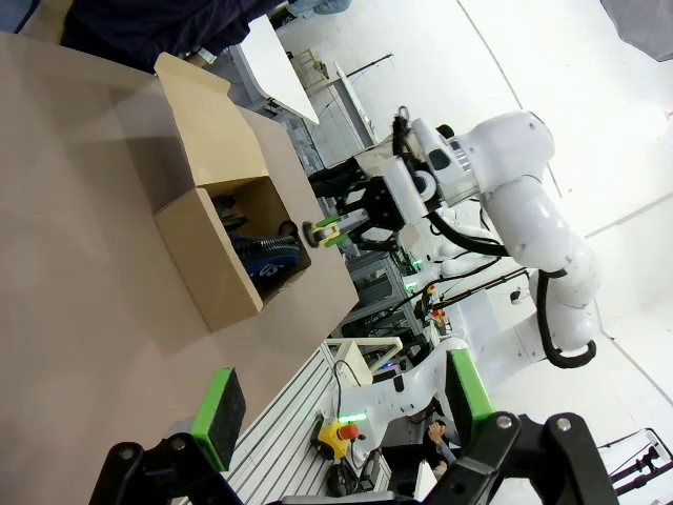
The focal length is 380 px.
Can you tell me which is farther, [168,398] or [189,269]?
[189,269]

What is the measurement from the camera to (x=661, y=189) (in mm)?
3224

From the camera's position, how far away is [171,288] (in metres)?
0.465

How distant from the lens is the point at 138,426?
1.086ft

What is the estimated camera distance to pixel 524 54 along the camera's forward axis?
11.587 ft

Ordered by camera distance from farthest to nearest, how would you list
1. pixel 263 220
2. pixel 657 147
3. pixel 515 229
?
pixel 657 147, pixel 263 220, pixel 515 229

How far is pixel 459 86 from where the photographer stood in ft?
12.709

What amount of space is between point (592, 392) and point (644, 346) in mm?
866

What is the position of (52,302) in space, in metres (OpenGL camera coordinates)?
(-0.273, -0.042, -0.292)

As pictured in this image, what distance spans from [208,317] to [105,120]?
0.314m

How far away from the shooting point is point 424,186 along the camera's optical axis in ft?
1.457

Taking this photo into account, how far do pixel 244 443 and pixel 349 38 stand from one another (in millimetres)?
4606

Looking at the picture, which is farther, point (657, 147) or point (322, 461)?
point (657, 147)

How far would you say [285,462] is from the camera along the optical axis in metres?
0.725

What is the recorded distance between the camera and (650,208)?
131.85 inches

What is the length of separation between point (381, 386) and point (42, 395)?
2.808 ft

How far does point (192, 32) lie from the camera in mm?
578

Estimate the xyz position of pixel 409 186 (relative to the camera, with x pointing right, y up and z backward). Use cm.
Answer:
(8.4, 8.2, -42.8)

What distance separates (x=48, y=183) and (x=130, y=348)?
0.673 feet

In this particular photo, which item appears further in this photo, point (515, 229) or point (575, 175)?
point (575, 175)

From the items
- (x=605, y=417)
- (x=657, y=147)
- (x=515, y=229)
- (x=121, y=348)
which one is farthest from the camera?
(x=657, y=147)

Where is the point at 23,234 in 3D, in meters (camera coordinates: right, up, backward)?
(-0.305, 0.024, -0.281)

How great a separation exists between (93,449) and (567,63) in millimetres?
4843
